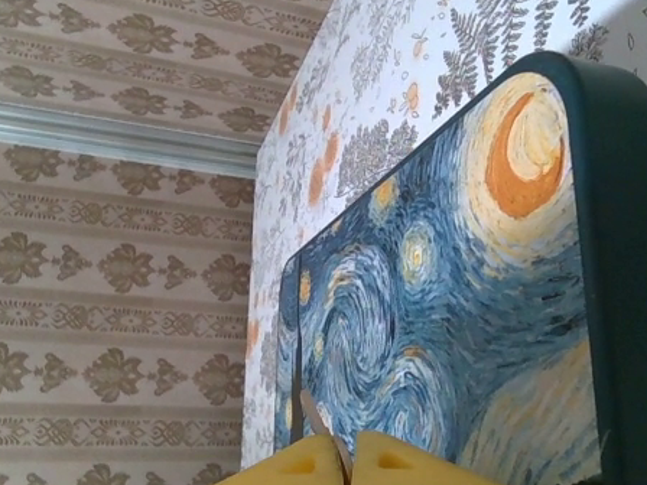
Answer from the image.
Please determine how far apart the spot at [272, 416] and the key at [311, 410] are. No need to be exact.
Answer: 383 mm
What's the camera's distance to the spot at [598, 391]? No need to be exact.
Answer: 67 mm
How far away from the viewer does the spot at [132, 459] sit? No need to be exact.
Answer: 704 mm
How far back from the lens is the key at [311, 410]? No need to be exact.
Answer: 177 mm
